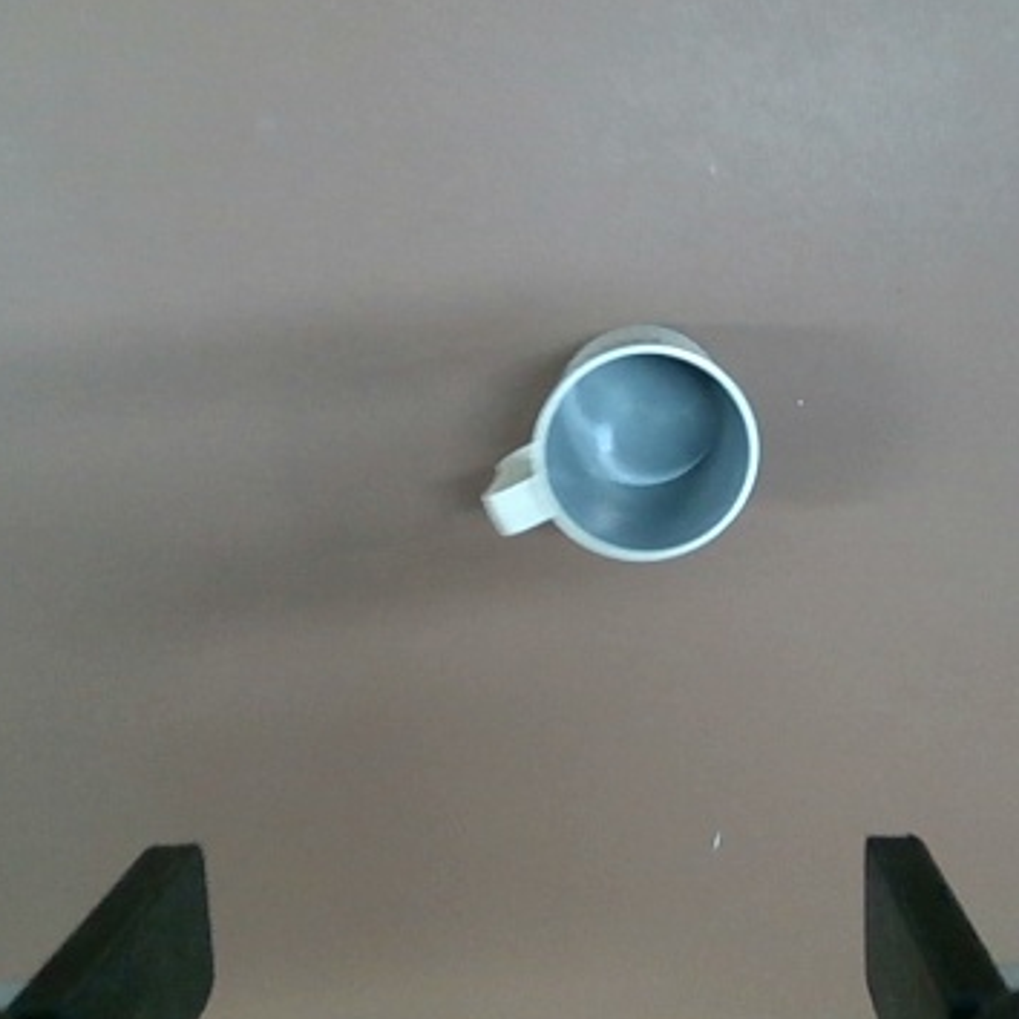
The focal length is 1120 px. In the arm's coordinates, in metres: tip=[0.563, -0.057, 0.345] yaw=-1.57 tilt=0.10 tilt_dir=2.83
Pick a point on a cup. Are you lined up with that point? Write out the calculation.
Cup: pixel (643, 459)
Going straight down, the gripper lands at: (607, 420)
Error right in the image ≈ 0.016 m
Error up in the image ≈ -0.018 m
Image right, in the arm's axes = (cos(yaw), sin(yaw)) = (cos(-1.57), sin(-1.57)) = (0.001, -1.000)
Image up, in the arm's axes = (-sin(yaw), cos(yaw)) = (1.000, 0.001)
Move = error right · image right + error up · image up = 0.016 · (0.001, -1.000) + (-0.018) · (1.000, 0.001) = (-0.018, -0.016) m
New position = tip + move = (0.563, -0.057) + (-0.018, -0.016) = (0.545, -0.073) m
Distance to move = √((-0.018)² + (-0.016)²) = 0.024 m
Lined up (within 0.02 m)? 0.024 ≥ 0.02, so no
